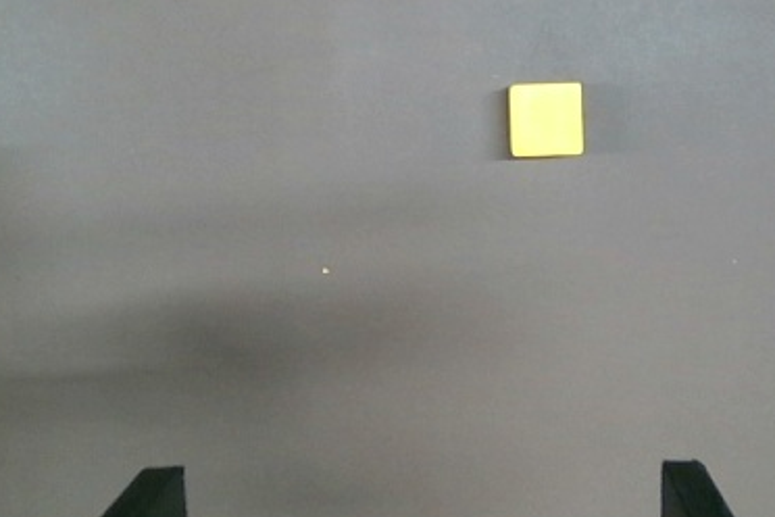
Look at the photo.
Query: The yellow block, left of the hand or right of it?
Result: right
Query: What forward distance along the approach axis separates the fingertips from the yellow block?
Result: 411 mm
